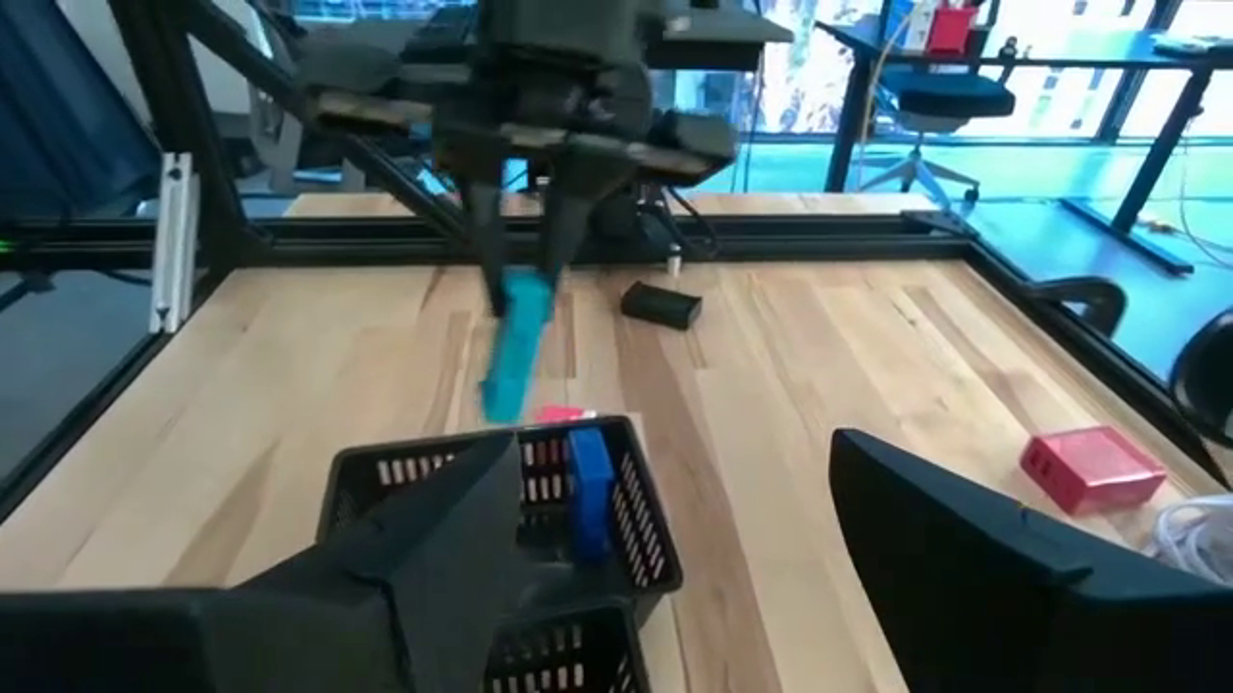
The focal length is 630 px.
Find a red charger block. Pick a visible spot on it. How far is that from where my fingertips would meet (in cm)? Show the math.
Where the fingertips would meet: at (689, 452), depth ≈ 10.9 cm
Red charger block: at (1099, 474), depth ≈ 35.7 cm
Ahead = object depth - fingertip depth = 35.7 - 10.9 = 24.8 cm
Right of the fingertips ≈ 26.1 cm
Down from the fingertips ≈ 5.6 cm
Total distance = √(ahead² + right² + down²) = √(24.8² + 26.1² + 5.6²) = 36.4 cm
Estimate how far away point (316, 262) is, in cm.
57.2
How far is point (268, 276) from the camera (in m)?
0.554
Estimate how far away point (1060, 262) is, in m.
2.547
